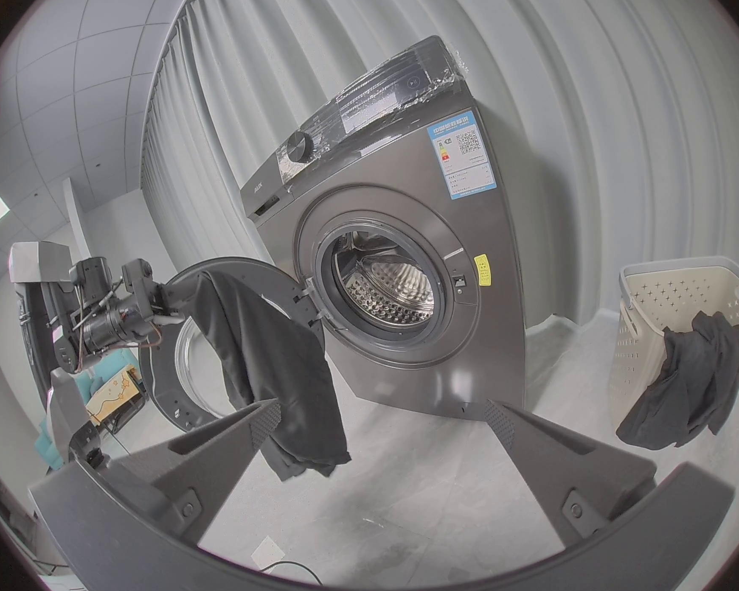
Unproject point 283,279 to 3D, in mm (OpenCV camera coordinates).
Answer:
(-216, -40, 537)

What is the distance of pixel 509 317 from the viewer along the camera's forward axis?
13.62 inches

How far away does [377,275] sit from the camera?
0.782 m

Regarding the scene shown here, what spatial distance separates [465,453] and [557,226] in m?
0.748

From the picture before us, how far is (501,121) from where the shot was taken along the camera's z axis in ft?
1.521

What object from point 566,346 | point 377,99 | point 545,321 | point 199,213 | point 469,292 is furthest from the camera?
point 199,213

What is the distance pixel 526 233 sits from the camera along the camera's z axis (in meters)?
0.598

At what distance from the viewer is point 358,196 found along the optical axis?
0.380 metres

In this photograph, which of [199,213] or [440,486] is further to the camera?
[199,213]

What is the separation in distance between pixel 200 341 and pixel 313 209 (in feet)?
1.241

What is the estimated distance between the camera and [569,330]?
0.649 m

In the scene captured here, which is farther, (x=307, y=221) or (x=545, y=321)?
(x=545, y=321)

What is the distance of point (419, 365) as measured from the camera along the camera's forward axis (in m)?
0.532

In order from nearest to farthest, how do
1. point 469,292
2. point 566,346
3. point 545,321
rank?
point 469,292 → point 566,346 → point 545,321

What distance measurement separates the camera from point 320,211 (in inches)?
17.53

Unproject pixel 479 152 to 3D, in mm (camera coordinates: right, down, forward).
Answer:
(146, -191, 242)

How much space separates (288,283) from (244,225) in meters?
1.024

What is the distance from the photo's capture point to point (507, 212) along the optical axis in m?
0.269

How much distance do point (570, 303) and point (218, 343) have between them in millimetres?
1006

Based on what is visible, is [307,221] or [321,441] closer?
[321,441]

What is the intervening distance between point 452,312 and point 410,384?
286 mm

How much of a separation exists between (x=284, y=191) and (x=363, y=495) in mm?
809

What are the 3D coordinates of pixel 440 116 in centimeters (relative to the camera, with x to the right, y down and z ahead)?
(9.4, -24.3, 23.8)
